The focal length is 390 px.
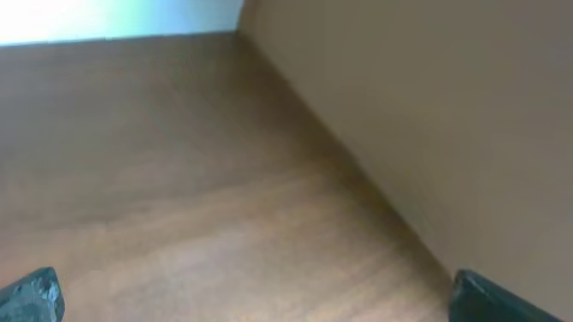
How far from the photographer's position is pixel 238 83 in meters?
0.79

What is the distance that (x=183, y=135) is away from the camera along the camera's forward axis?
0.64 metres

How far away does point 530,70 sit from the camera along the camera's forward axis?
1.556 ft

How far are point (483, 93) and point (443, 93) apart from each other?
0.06m

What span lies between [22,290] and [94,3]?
75.7 cm

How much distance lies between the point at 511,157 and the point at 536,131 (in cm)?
4.6

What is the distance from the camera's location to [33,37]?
26.53 inches

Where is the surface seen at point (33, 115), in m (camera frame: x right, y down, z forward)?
(-0.393, -0.069, 0.571)

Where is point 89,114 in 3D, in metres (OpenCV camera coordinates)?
(-0.321, -0.075, 0.608)

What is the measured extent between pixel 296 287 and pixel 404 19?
0.42 m

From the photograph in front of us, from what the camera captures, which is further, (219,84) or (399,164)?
(219,84)

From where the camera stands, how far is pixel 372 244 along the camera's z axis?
0.61m

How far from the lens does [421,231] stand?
65.4 cm

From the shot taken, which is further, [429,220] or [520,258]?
[429,220]

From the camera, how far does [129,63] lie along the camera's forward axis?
2.379 feet

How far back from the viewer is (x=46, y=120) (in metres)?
0.57

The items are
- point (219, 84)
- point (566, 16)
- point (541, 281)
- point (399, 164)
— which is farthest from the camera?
point (219, 84)

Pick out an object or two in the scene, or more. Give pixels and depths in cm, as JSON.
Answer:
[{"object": "beige panel", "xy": [476, 75], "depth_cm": 52.8}]
